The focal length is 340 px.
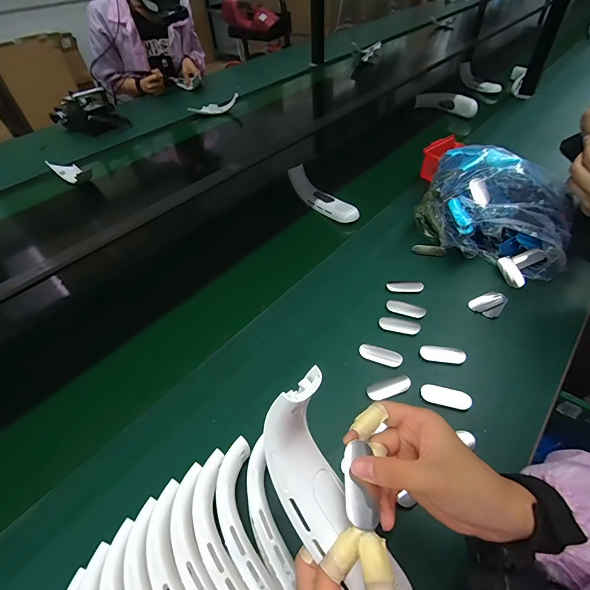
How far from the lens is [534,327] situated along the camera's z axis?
49.0 cm

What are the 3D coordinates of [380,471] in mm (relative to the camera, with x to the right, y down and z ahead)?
(61, 126, 241)

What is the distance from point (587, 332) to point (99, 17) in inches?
66.89

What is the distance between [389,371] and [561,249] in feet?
1.17

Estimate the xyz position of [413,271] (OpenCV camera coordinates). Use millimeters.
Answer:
(202, -40, 575)

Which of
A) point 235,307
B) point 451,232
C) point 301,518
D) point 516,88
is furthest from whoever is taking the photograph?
point 516,88

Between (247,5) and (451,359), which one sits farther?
(247,5)

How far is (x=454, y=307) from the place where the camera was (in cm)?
52.0

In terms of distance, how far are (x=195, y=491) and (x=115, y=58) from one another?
155.6 cm

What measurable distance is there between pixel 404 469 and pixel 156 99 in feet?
5.05

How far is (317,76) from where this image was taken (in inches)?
59.02

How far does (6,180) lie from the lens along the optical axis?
1025 millimetres

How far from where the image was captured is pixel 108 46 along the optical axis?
124.1 centimetres

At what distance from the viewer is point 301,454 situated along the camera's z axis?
24.2 centimetres

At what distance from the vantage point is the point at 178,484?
34.3cm

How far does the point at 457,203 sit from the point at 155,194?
171.1 centimetres

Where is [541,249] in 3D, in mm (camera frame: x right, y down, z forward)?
(413, -76, 565)

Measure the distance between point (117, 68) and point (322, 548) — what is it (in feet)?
5.43

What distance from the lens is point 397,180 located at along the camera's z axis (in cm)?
166.4

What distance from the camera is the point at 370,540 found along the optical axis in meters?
0.22

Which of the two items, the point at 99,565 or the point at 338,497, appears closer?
the point at 338,497

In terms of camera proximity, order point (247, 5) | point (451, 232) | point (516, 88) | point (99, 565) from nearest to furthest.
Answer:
1. point (99, 565)
2. point (451, 232)
3. point (516, 88)
4. point (247, 5)
